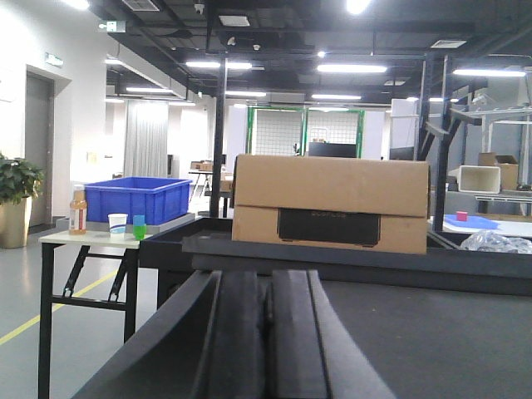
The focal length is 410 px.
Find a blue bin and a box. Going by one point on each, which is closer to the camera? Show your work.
Blue bin: at (160, 199), depth ≈ 167.8 cm
Box: at (317, 201), depth ≈ 99.9 cm
Comparison: 99.9 < 167.8
Answer: box
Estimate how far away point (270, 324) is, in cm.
8.6
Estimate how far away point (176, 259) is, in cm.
146.2
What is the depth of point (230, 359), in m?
0.076
